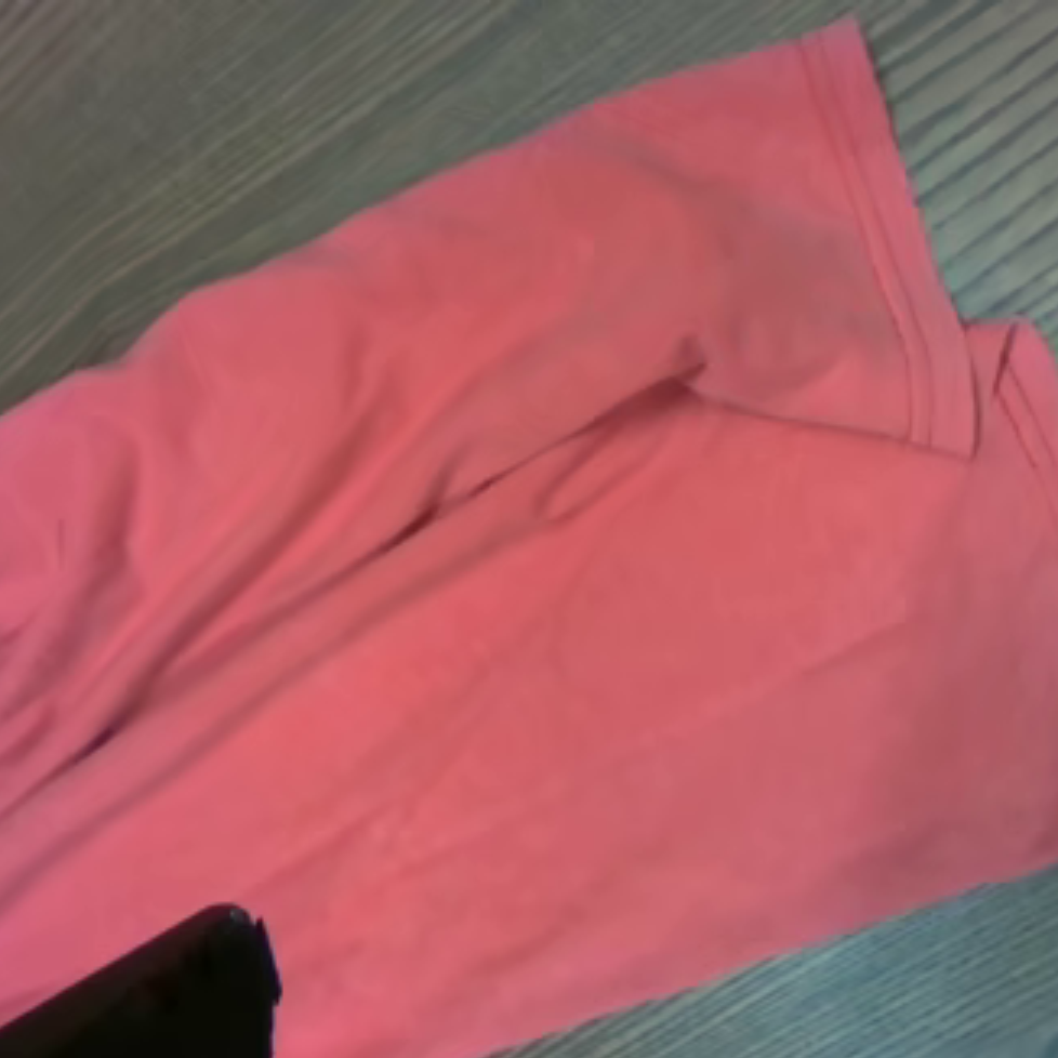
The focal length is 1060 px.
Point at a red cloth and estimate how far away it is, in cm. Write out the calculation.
Position in the image: (537, 618)
Endpoints: (215, 287), (476, 1052)
Size in the image = √((476 - 215)² + (1052 - 287)²) = 808 px
Physical size ≈ 27.5 cm
Depth = focal length · physical size / size in the image = 1060 · 27.5 / 808 = 36.1 cm
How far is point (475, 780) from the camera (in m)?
0.345
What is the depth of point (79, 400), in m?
0.377
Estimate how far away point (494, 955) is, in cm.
34.5
